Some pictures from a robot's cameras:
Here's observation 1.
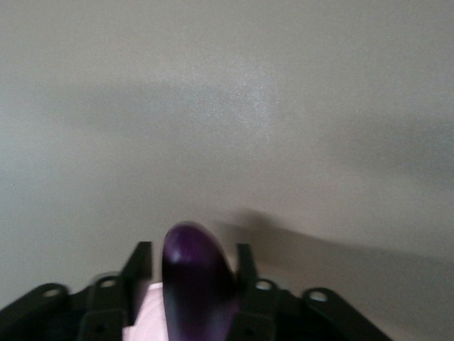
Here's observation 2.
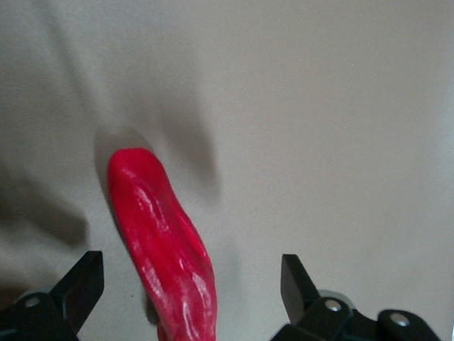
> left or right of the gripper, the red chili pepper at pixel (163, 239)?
left
